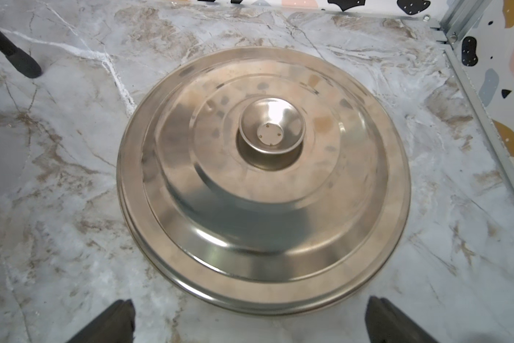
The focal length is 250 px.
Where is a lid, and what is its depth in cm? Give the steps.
Pixel: (265, 189)
Edge pixels: (117, 164), (409, 196)
Apparent span = sqrt((409 - 117)^2 + (196 - 164)^2) = 294 px
Physical span ≈ 25.3 cm
Distance from the camera = focal length * physical span / apparent span = 250 * 25.3 / 294 = 21.5 cm
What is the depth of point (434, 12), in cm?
37.2
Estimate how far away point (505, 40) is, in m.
0.311
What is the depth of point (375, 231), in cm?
19.4
